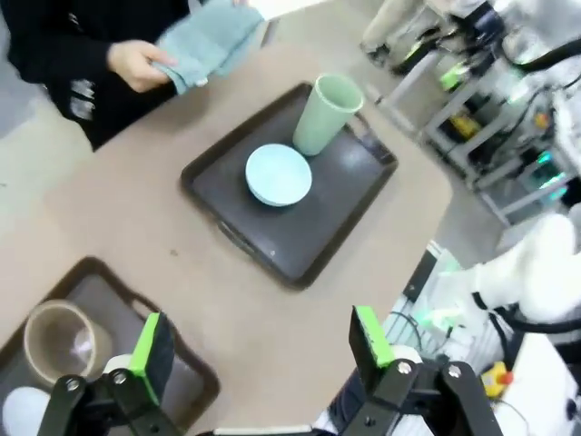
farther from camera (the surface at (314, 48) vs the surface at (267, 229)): the surface at (314, 48)
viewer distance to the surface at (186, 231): 54.1 centimeters
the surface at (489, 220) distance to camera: 209.9 centimeters
